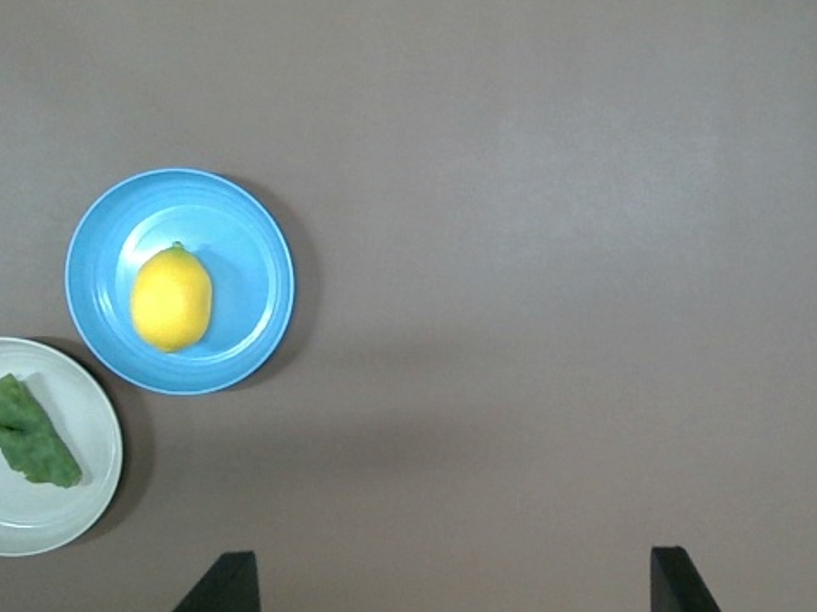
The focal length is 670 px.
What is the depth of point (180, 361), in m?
0.597
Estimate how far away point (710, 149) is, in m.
0.602
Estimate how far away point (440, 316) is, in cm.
61.1
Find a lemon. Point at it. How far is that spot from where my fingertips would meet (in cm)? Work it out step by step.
Where the fingertips would meet: at (456, 557), depth ~ 16.4 cm
Lemon: at (171, 299), depth ~ 54.2 cm
Forward = object depth - fingertip depth = 54.2 - 16.4 = 37.8 cm
Right of the fingertips ~ -25.8 cm
Down from the fingertips ~ -7.3 cm
Total distance = sqrt(forward**2 + right**2 + down**2) = sqrt(37.8**2 + (-25.8)**2 + (-7.3)**2) = 46.3 cm
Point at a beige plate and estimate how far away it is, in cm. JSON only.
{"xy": [14, 521], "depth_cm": 60.4}
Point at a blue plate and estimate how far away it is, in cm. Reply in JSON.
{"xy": [247, 242], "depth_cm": 59.4}
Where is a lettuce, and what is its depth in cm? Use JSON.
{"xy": [14, 431], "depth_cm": 58.6}
